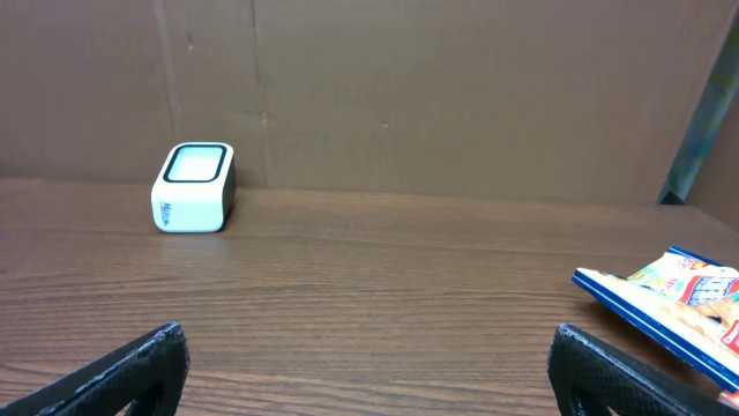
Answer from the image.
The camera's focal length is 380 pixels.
[INFO] the plain cardboard wall near (462, 80) distance to camera: 57.7cm
[INFO] which farther the spot at pixel (373, 380) vs the spot at pixel (537, 302): The spot at pixel (537, 302)
[INFO] range to the spot at pixel (473, 164): 63.1cm
[INFO] d(the spot at pixel (246, 369), the plain cardboard wall near (462, 80)): 49.2cm
[INFO] distance the spot at pixel (462, 176) to the spot at pixel (537, 302): 28.4cm
[INFO] distance from camera to the spot at pixel (654, 26): 54.3cm
